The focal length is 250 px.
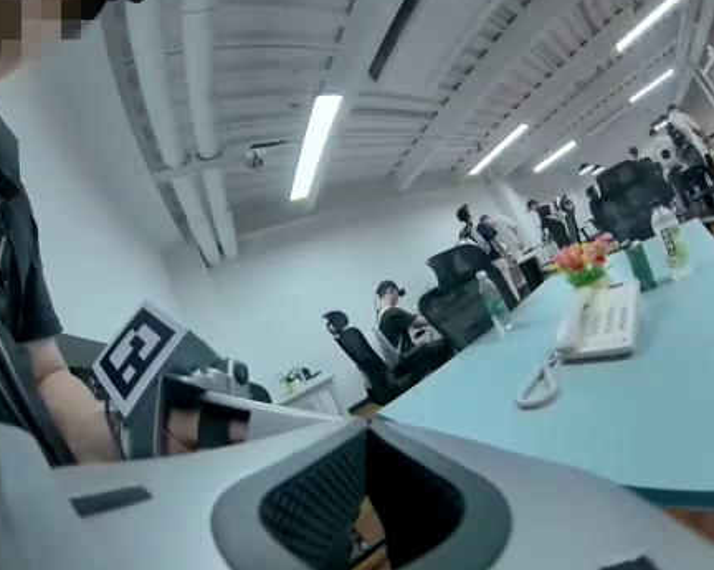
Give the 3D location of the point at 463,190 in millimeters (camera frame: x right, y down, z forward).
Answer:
(2030, -1829, 4404)

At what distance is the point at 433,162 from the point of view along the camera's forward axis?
3.978 metres

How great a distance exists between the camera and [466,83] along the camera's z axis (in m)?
2.346

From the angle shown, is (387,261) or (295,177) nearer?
(295,177)

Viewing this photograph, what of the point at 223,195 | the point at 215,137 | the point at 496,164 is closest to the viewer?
the point at 215,137

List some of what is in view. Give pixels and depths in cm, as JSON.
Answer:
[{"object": "phone", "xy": [599, 324], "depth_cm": 36.3}]

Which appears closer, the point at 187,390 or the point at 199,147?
the point at 187,390

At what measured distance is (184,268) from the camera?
2.698 m

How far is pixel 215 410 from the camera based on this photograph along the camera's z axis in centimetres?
11.6

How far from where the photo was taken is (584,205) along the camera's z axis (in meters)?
3.813

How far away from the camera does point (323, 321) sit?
3037 mm

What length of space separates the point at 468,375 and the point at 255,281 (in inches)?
110.64

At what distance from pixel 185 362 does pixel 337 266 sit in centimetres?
317.6

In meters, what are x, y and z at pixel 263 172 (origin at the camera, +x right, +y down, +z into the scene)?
(-1.096, -1.308, 2.712)

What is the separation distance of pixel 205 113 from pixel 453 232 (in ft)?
12.518

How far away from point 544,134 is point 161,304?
6.514 meters

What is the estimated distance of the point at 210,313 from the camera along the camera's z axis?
268.0 centimetres

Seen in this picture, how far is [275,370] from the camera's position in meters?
2.728
